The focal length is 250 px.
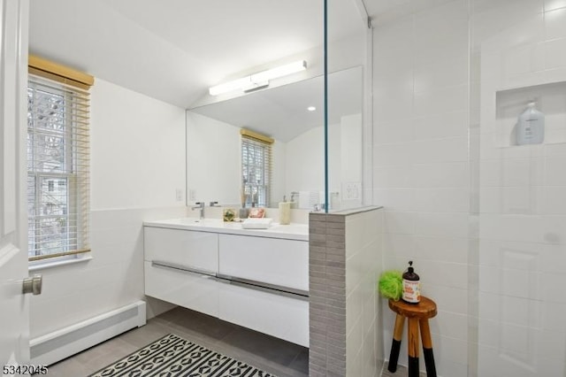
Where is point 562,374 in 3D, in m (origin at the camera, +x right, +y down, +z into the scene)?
(1.39, 0.92, 1.25)

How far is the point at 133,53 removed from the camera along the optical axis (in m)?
1.90

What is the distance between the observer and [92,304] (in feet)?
6.24

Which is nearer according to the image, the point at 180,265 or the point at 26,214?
the point at 26,214

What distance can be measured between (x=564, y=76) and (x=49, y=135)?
301 centimetres

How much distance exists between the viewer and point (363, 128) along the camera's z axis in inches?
66.5

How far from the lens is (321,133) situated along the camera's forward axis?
192 cm

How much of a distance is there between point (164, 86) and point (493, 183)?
8.38ft

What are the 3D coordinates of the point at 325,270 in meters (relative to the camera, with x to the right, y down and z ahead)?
(0.17, 0.34, 1.04)

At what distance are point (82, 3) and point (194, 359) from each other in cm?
236

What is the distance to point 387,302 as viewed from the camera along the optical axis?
5.32ft

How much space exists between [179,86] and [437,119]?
2.12 m

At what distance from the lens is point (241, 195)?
2342 millimetres

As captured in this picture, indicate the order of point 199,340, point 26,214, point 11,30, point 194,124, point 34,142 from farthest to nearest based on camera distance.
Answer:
point 194,124 > point 199,340 > point 34,142 > point 26,214 > point 11,30

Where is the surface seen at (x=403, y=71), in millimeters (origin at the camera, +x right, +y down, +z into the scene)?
(771, -748, 1609)

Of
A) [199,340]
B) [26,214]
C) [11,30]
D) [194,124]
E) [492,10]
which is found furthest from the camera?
[194,124]

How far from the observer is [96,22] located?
1.63 m

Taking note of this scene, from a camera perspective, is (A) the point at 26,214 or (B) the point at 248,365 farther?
(B) the point at 248,365

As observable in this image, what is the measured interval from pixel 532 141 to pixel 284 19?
159 centimetres

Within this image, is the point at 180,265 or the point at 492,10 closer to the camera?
the point at 492,10

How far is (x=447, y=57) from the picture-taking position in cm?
149

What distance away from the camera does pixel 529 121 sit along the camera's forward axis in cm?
130

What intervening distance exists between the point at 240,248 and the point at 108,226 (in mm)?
1134
